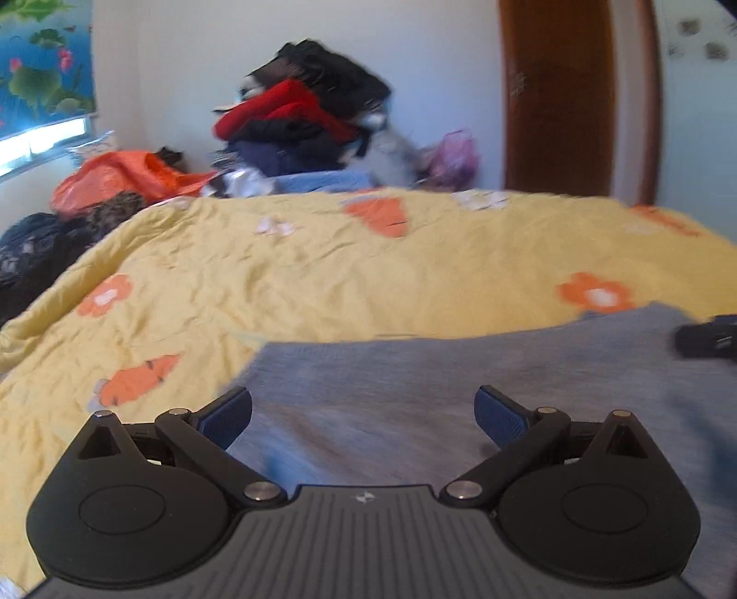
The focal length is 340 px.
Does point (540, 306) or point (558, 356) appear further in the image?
point (540, 306)

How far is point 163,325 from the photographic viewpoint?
0.295 meters

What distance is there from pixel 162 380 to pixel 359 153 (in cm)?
167.8

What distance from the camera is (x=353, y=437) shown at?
0.185 m

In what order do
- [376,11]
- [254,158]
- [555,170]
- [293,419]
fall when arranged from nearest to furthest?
[293,419]
[254,158]
[376,11]
[555,170]

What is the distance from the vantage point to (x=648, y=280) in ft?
1.015

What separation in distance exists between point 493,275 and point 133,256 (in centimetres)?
48.8

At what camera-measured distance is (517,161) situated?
1.995 metres

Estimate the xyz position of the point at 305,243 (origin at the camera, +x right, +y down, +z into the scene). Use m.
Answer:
(-0.075, -0.079, 0.428)

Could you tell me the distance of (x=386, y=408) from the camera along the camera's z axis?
202mm

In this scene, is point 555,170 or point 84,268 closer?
point 84,268

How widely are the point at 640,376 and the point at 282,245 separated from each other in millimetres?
409

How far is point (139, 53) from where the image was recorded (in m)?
1.720

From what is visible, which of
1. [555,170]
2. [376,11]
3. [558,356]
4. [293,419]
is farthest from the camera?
[555,170]

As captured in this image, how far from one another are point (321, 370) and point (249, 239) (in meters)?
0.282

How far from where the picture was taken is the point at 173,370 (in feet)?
0.787

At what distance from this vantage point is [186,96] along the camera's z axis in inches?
77.14

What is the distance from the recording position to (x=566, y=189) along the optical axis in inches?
80.96

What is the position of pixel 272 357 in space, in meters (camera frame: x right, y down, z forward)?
(-0.067, 0.037, 0.244)

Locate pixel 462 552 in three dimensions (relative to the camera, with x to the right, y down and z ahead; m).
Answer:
(0.016, 0.039, 0.043)

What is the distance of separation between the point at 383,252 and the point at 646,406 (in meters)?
0.314

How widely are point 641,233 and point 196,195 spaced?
3.020 ft

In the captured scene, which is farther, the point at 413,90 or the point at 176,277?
the point at 413,90
